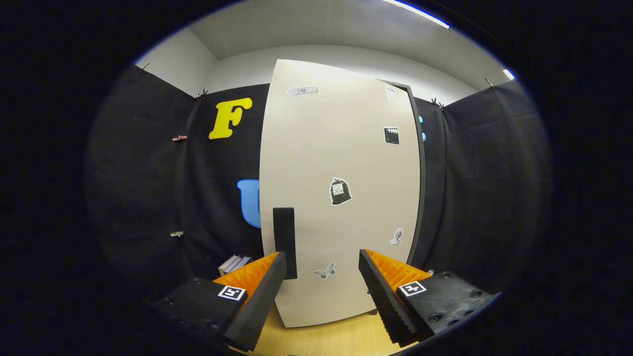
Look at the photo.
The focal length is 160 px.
Query: Which is closer: the spot at pixel column 251, row 145, the spot at pixel column 391, row 295?
Result: The spot at pixel column 391, row 295.
Query: Distance of the spot at pixel column 201, row 96 relative to the spot at pixel column 251, row 145?
Result: Approximately 27 in.
Query: Measure the straight-line distance from the spot at pixel column 323, row 116 to the spot at pixel column 339, row 139.
Result: Approximately 2 in.
Query: Compute the depth of the spot at pixel column 201, row 96 in camera coordinates.
Result: Approximately 28 in.
Query: Depth to the spot at pixel column 323, row 116, please.
Result: Approximately 11 in.
Query: Camera distance of the spot at pixel column 252, row 252?
Result: Approximately 28 in.
Query: does the camera sit more than 20 in from the spot at pixel column 218, row 108
Result: Yes.
Query: Give me the range from the camera to the spot at pixel column 339, row 139.
Result: Approximately 11 in.
